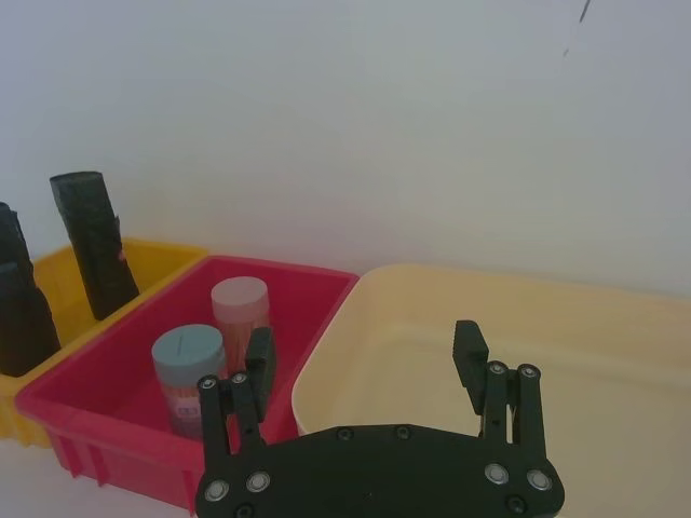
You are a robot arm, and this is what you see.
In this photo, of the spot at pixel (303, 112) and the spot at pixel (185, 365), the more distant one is the spot at pixel (303, 112).
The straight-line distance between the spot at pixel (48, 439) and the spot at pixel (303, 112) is 36 cm.
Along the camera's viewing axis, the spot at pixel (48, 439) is 32 cm out.
